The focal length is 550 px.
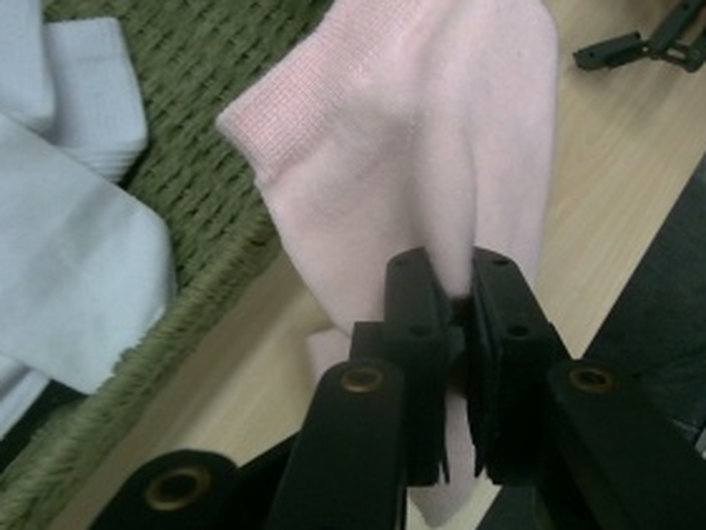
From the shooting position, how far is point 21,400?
233mm

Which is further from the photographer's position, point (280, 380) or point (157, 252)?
point (280, 380)

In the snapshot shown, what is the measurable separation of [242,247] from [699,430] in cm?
42.8

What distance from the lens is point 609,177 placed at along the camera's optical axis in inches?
13.34

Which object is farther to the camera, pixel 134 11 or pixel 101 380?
pixel 134 11

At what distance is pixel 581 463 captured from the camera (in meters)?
0.058

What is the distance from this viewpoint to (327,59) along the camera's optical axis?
12.0 centimetres

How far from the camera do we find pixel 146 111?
0.904 ft

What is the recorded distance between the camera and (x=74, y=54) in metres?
0.262

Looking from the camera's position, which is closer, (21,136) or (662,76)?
(21,136)

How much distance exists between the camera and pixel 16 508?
144 millimetres

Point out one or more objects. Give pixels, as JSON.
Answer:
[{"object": "pink sock", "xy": [428, 134]}]

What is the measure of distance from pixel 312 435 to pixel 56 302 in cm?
21.3

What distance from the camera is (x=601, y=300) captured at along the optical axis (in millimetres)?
328

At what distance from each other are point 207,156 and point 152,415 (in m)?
0.128

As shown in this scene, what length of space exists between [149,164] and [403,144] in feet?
0.615

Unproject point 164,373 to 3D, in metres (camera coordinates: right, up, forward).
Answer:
(-0.072, -0.042, 0.218)

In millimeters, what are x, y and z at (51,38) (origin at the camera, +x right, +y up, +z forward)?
(-138, 104, 260)
